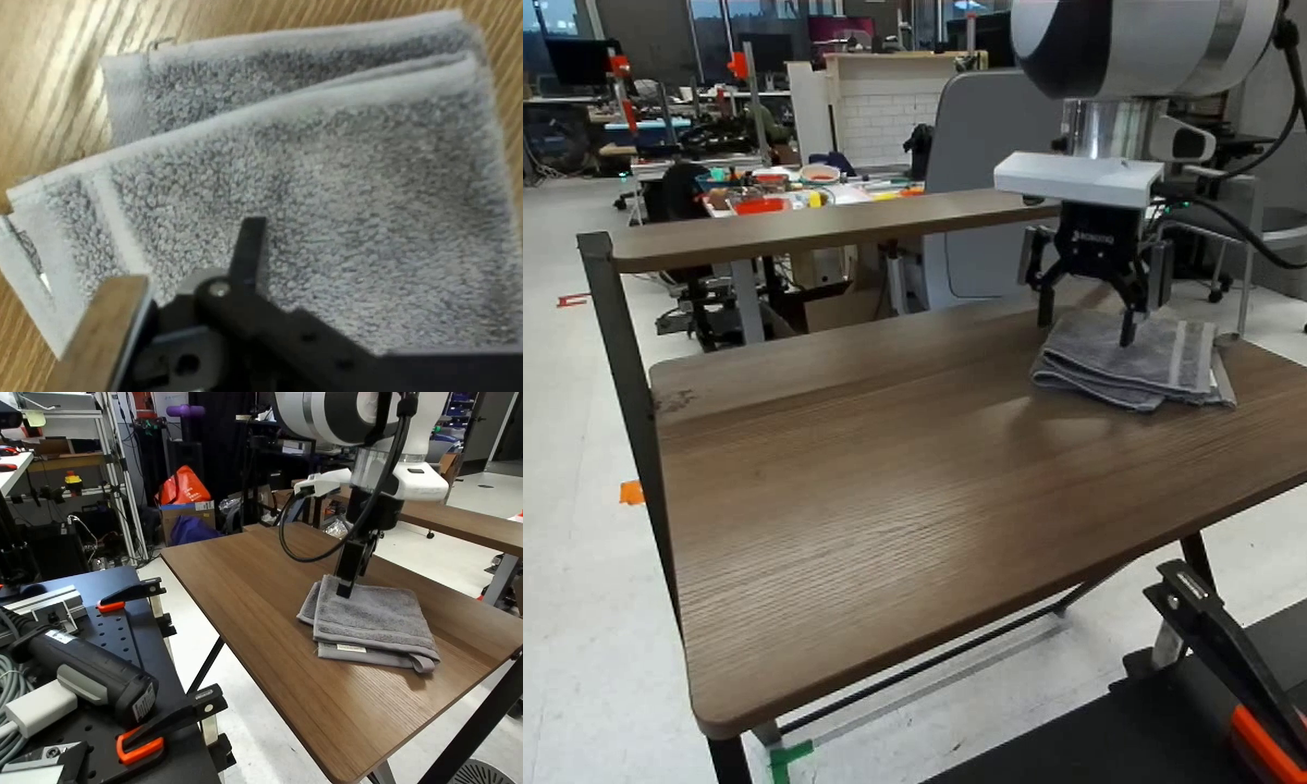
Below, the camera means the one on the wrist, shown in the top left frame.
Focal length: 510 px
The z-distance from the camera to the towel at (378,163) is 178 millimetres.
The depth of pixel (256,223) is 152 millimetres.
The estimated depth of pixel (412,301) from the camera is 190 millimetres.
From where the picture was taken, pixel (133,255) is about 199 millimetres away.
